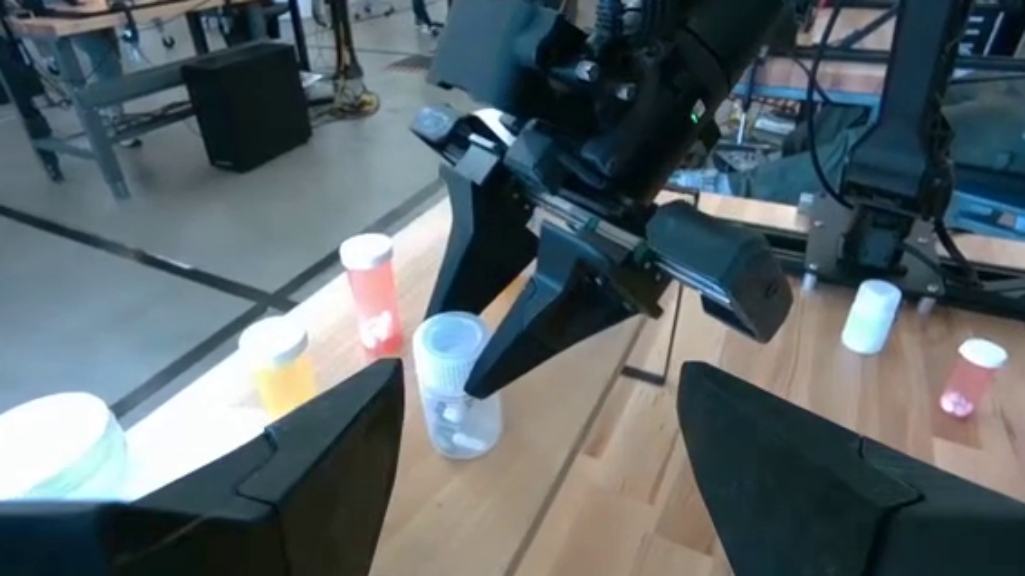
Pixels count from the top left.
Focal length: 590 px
If pixels are streamed from the bottom row upward, does the white bottle located at x=462, y=419 arrive before the orange bottle located at x=364, y=249?

yes

With image rows numbered from the top starting at zero, is the row number of the white cap located at x=450, y=339 smaller than that of the orange bottle located at x=364, y=249?

no

